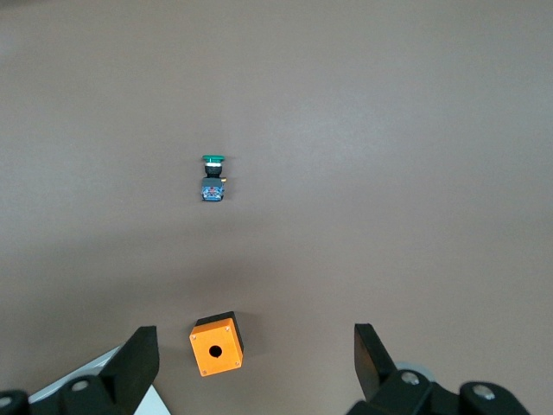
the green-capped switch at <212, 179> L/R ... Left
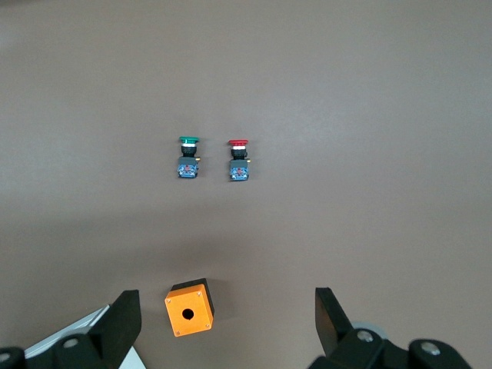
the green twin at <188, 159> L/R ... Left
